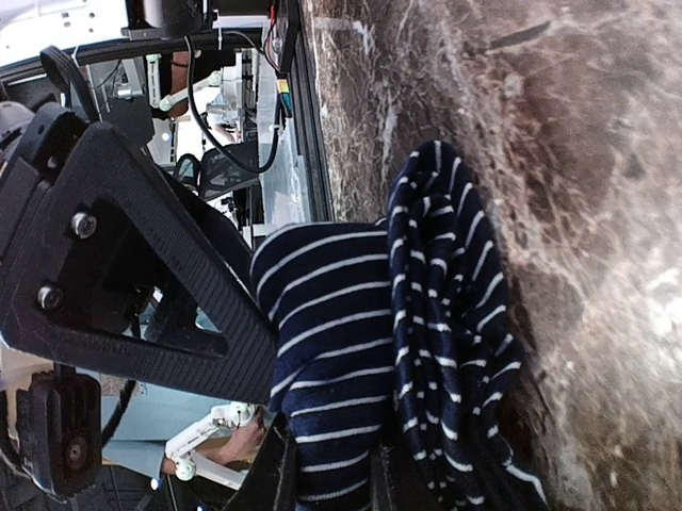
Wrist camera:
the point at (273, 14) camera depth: 29.0 cm
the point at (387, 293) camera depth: 7.6 cm
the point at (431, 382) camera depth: 6.6 cm
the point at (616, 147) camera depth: 3.9 cm
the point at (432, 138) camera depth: 8.9 cm
